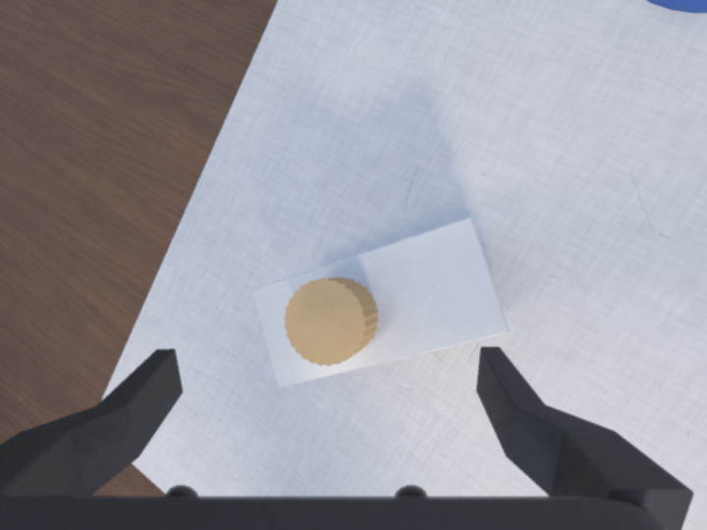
Compared with the fingertips, the box near [408, 294] sits off to the side by 30 millimetres right.
The fingertips will meet the point at [563, 202] after a gripper-frame move of 116 millimetres right, 30 millimetres up and 110 millimetres forward.
With the gripper as reference, the point at [449, 491] sits to the right.
